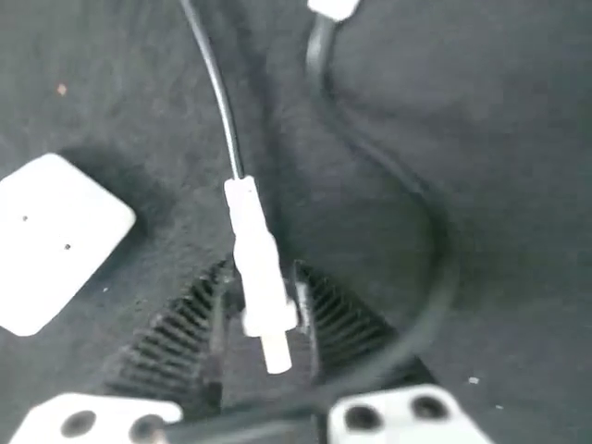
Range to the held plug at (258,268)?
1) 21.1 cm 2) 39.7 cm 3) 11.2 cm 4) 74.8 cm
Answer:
3) 11.2 cm
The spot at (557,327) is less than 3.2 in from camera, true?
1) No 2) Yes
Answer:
1) No
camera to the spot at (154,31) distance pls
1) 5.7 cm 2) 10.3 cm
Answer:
2) 10.3 cm
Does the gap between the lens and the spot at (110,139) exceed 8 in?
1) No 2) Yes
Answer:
1) No
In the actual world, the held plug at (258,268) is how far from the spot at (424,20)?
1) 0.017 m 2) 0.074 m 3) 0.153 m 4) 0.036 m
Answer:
2) 0.074 m
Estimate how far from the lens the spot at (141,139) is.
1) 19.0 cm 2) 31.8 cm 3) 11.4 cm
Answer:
3) 11.4 cm
